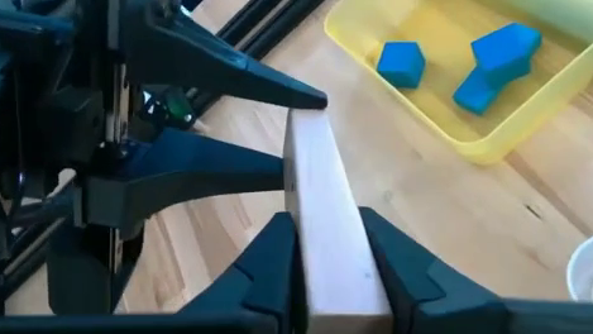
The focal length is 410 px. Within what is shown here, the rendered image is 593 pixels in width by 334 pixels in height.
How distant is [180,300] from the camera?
419mm

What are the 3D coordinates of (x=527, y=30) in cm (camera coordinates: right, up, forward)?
(17.5, 10.3, 31.4)

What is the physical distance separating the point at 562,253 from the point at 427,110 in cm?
14.7

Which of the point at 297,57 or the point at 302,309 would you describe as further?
the point at 297,57

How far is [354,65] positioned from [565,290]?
258mm

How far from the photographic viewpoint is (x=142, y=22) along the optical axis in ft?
0.450

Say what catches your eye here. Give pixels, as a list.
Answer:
- yellow bin (559, 75)

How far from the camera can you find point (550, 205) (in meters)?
0.289

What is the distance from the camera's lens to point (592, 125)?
0.293 metres

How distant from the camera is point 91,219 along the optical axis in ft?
0.497

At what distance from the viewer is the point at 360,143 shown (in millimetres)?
379

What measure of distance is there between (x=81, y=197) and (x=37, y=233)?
1.670 ft

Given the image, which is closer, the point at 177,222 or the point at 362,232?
the point at 362,232

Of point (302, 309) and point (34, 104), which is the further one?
point (34, 104)

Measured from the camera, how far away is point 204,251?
42.5cm

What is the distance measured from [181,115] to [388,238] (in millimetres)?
433

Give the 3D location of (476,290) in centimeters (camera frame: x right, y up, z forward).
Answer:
(2.9, -2.0, 6.7)

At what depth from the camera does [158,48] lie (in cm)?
14.2
